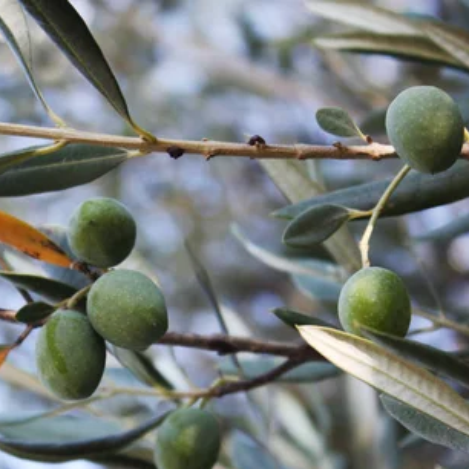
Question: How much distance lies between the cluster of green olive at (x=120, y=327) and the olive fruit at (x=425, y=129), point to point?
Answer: 8.5 cm

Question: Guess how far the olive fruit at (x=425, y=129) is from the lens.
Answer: 30.3 cm

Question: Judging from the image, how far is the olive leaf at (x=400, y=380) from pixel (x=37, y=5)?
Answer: 12.2 cm

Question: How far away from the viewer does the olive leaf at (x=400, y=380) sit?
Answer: 29.0 cm

